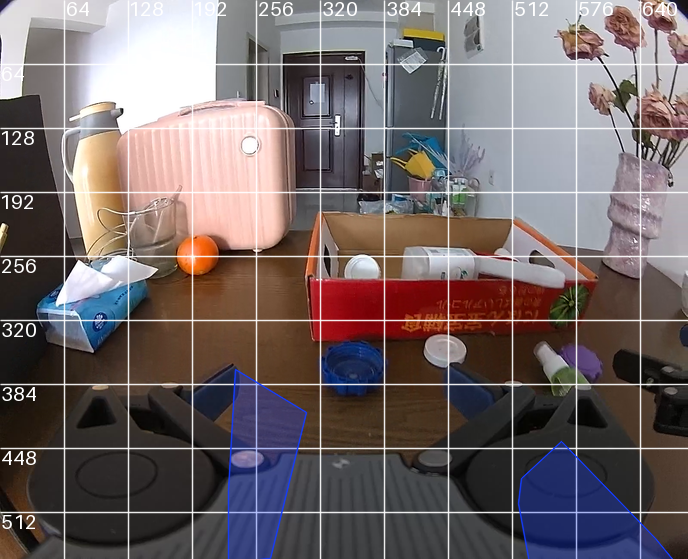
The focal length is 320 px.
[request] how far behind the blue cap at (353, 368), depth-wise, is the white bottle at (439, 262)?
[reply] 0.066 meters
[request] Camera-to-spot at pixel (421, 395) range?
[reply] 0.252 meters
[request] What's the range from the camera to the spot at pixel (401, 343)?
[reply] 0.314 meters
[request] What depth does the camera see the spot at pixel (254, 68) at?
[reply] 3.170 meters
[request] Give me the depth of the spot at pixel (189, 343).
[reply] 0.309 meters
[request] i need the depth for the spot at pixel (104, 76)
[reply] 2.005 meters
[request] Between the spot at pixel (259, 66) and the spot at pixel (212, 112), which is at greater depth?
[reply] The spot at pixel (259, 66)
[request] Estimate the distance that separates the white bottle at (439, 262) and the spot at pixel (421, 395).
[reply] 0.151 meters
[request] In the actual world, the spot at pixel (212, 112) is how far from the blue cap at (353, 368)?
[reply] 0.412 meters
